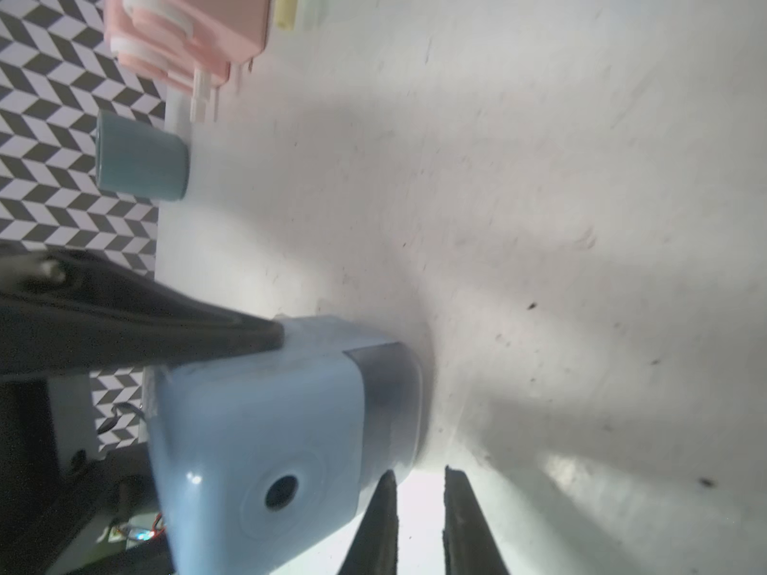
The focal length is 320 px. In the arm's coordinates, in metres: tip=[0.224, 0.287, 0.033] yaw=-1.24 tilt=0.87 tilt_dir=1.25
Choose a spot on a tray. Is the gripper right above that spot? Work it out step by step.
Tray: pixel (385, 397)
Spot straight below the gripper: (459, 450)
Offset right in the image: about -0.014 m
Offset up in the image: about 0.018 m
Image right, in the arm's axes = (cos(yaw), sin(yaw)) = (cos(-1.24), sin(-1.24)) = (0.325, -0.946)
Image up, in the arm's axes = (-sin(yaw), cos(yaw)) = (0.946, 0.325)
Move = offset right * image right + offset up * image up = -0.014 * (0.325, -0.946) + 0.018 * (0.946, 0.325) = (0.012, 0.019) m
Goal = tip + move = (0.224, 0.287) + (0.012, 0.019) = (0.236, 0.306) m
Distance to move = sqrt(0.012^2 + 0.019^2) = 0.022 m
Lined up (within 0.02 m)? 0.022 >= 0.02, so no
